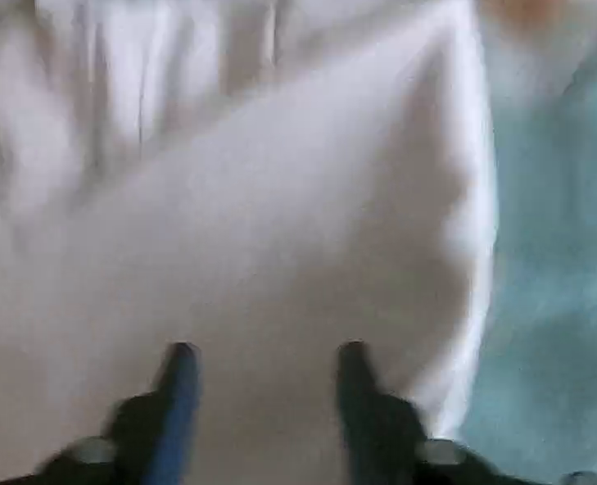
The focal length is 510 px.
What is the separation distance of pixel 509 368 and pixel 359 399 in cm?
5.2

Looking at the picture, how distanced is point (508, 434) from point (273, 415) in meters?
0.070

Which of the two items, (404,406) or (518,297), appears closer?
(404,406)

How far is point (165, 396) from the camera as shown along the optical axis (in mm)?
99

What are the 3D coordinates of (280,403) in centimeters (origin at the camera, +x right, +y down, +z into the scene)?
(-0.5, 5.0, 15.0)

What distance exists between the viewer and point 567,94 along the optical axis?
15.4 centimetres

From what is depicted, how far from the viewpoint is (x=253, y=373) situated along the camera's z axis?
0.523 feet

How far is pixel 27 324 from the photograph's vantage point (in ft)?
0.663

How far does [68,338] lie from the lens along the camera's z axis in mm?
193

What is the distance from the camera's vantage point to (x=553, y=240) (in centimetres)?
13.7

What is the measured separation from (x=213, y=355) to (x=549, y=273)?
111 millimetres

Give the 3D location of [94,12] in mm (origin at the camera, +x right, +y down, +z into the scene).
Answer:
(-99, -113, 216)

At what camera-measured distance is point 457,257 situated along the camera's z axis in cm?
14.2

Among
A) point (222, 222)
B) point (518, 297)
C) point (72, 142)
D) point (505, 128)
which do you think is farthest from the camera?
point (72, 142)

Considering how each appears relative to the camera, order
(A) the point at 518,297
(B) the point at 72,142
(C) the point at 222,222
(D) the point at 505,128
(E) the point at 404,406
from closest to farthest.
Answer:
(E) the point at 404,406
(A) the point at 518,297
(D) the point at 505,128
(C) the point at 222,222
(B) the point at 72,142

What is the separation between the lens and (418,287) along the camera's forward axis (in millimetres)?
145

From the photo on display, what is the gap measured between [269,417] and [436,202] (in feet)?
0.274

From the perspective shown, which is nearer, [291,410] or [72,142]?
[291,410]

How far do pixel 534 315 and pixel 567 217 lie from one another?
0.032 meters

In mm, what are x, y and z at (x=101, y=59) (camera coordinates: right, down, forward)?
(-91, -85, 212)

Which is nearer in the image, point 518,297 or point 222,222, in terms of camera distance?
point 518,297

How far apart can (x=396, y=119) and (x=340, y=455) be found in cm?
10.7

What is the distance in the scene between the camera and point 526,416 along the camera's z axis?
0.118m
